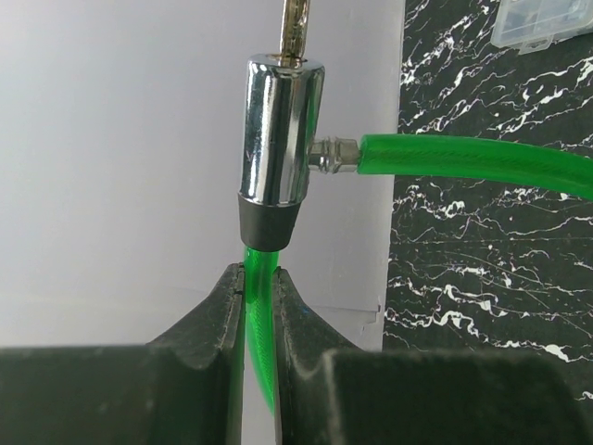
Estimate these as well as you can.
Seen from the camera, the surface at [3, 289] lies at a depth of 0.613 m.
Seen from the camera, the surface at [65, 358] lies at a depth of 0.032 m.
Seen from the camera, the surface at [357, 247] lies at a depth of 0.818 m.
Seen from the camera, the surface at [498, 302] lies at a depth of 0.546 m.
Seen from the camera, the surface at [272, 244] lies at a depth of 0.127 m.
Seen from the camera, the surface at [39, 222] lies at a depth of 0.634 m.
